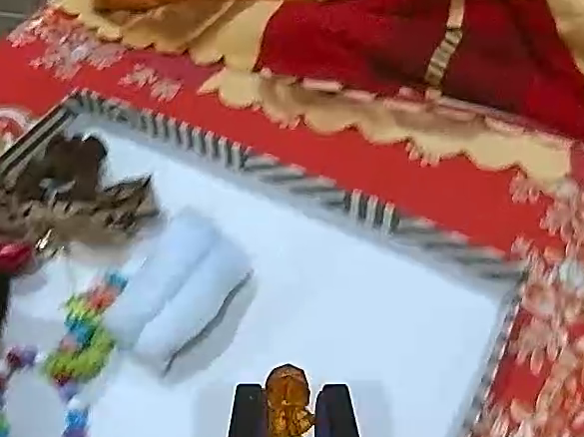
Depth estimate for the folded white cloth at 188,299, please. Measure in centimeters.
Close to 30.9 centimeters.
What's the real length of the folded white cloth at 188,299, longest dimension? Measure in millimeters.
Roughly 82 millimeters at its longest.
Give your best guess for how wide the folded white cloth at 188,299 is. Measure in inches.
It's about 2.1 inches across.
